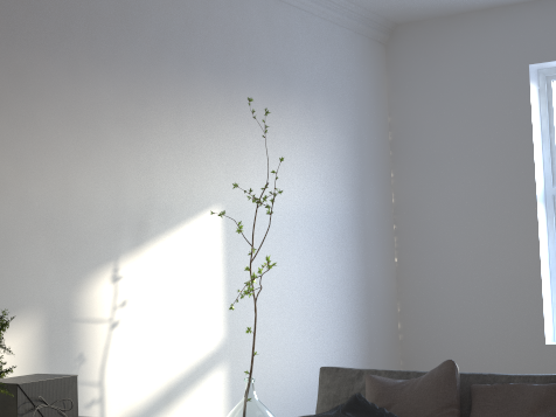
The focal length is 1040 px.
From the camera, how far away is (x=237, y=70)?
5297mm

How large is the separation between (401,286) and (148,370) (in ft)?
9.18

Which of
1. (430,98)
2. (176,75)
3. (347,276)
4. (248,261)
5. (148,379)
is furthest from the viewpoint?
(430,98)

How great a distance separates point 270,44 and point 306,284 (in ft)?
4.38

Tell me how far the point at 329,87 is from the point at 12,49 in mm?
2734

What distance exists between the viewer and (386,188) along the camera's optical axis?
22.5 ft

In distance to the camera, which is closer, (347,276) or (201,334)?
(201,334)

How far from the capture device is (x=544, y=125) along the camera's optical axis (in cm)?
670

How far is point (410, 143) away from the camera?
691cm

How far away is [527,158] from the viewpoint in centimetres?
654

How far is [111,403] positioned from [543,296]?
127 inches

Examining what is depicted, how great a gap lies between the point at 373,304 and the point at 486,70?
5.37ft

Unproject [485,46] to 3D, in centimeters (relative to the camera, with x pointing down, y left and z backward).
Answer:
(-103, -130, -669)

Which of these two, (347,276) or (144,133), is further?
(347,276)

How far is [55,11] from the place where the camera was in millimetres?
4068

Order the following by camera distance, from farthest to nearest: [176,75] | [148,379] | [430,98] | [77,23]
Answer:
[430,98] > [176,75] > [148,379] > [77,23]

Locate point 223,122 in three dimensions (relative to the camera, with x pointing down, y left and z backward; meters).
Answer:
(-0.43, 0.27, -5.14)

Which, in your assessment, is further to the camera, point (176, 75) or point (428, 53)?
point (428, 53)

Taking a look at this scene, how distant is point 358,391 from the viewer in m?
4.51

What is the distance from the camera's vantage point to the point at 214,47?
5112 millimetres

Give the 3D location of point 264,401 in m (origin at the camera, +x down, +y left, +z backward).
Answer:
(0.98, 0.07, -5.31)

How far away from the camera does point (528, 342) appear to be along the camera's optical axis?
649 cm

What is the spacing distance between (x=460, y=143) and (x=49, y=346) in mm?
3611
